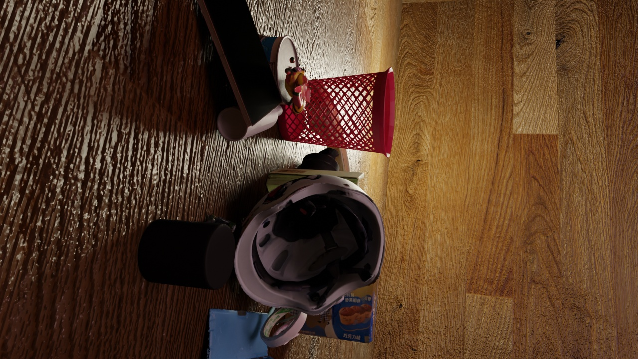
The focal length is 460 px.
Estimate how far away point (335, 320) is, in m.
1.032
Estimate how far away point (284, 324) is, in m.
0.817
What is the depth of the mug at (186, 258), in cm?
57.1
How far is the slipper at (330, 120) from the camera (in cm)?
113.9
